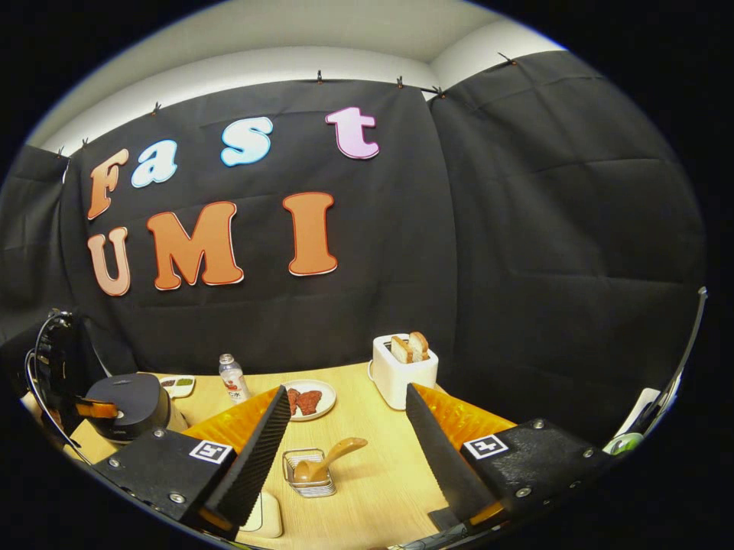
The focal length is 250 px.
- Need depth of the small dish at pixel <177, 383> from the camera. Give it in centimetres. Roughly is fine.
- In camera coordinates, the small dish at pixel <177, 383> has a depth of 59 centimetres.
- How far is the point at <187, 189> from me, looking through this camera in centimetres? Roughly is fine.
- The range from the camera to the point at <187, 189> is 63 centimetres.
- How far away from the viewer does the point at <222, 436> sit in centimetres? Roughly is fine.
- From the viewpoint of this photo, the point at <222, 436> is 7 centimetres away.
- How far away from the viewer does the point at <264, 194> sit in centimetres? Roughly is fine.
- The depth at the point at <264, 194> is 71 centimetres.
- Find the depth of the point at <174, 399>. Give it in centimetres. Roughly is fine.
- The distance from the camera to the point at <174, 399> is 51 centimetres.
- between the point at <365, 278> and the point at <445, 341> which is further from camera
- Between the point at <365, 278> and the point at <445, 341>, the greater distance from the camera belongs to the point at <445, 341>.
